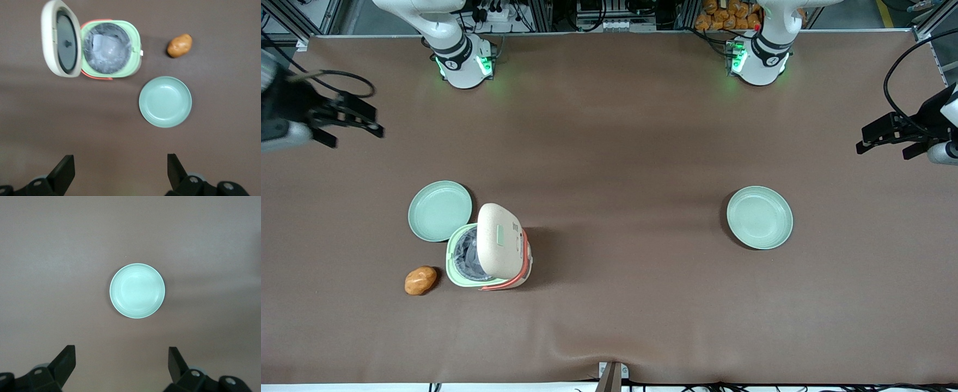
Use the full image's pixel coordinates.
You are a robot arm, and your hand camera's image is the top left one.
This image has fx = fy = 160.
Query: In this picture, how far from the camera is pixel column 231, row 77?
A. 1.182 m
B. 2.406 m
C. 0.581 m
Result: C
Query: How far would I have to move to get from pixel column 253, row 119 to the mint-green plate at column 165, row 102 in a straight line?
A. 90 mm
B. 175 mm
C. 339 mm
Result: C
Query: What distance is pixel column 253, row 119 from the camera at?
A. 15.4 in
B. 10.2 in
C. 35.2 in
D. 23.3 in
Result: D
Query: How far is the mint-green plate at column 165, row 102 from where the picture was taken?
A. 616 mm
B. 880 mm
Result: A
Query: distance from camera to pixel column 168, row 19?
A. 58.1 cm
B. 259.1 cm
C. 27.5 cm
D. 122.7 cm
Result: A
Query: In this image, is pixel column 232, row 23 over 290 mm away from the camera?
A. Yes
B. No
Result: A
